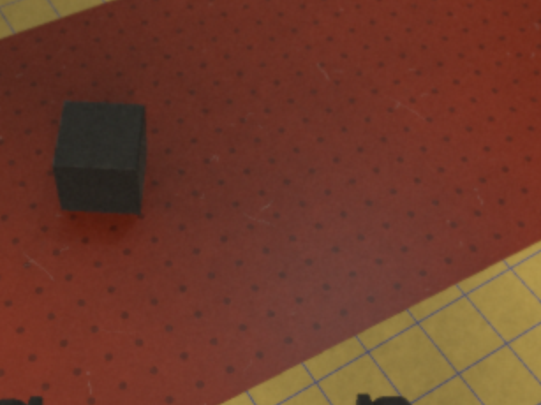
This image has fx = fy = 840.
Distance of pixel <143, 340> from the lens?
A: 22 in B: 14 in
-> B
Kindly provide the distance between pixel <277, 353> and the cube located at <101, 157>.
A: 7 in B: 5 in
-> B
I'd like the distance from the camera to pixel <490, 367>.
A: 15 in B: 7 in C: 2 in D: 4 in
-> A
